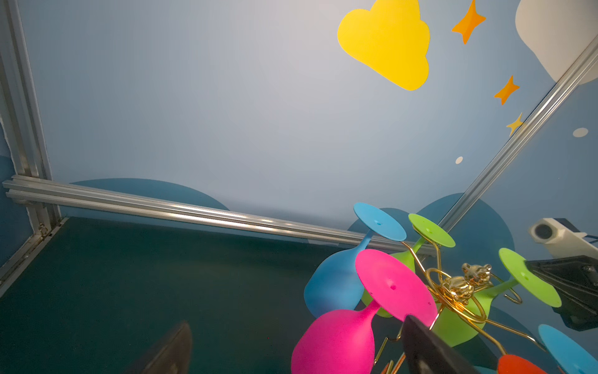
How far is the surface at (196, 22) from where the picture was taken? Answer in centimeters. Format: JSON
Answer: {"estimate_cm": 35.2}
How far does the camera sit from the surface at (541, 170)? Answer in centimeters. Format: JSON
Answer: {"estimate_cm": 63.8}
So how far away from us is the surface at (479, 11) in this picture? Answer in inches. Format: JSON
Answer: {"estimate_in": 17.7}
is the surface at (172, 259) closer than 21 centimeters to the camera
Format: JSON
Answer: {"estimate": false}
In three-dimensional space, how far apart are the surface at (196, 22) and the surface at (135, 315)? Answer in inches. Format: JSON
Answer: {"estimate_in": 18.7}
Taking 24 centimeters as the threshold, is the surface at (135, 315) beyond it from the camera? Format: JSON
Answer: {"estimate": true}
